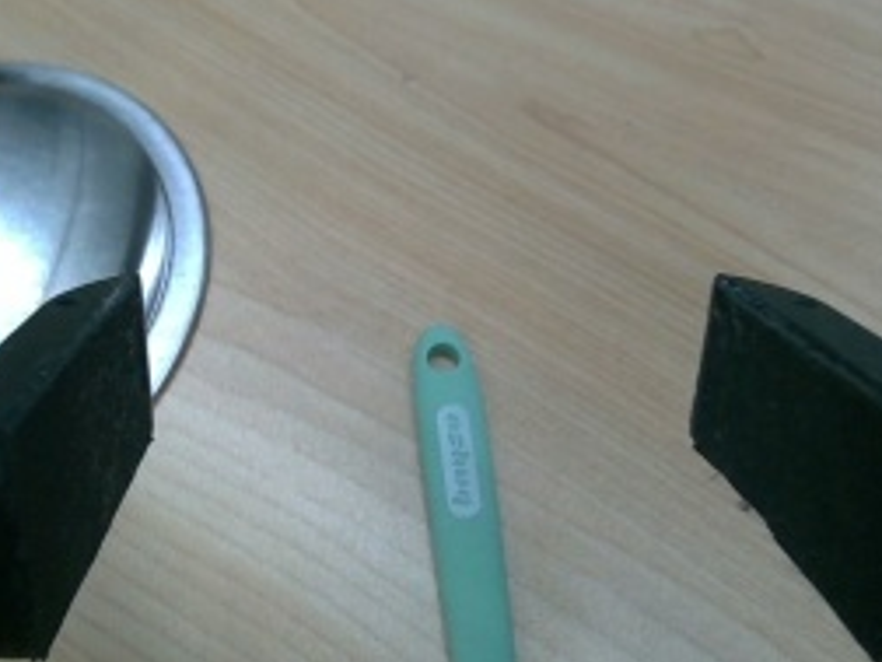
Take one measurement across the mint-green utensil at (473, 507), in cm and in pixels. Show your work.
Physical span ≈ 1.5 cm
Edge pixels: (429, 514), (499, 504)
Span in the image = √((499 − 429)² + (514 − 504)²) = 71 px
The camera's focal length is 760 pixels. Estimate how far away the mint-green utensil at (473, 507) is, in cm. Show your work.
Depth = focal length × physical span / span in the image = 760 × 1.5 / 71 = 16.1 cm
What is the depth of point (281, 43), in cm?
23.9
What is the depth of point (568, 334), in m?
0.184
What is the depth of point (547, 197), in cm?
20.5
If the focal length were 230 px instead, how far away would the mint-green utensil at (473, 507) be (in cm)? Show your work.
Depth = focal length × physical span / span in the image = 230 × 1.5 / 71 = 4.9 cm
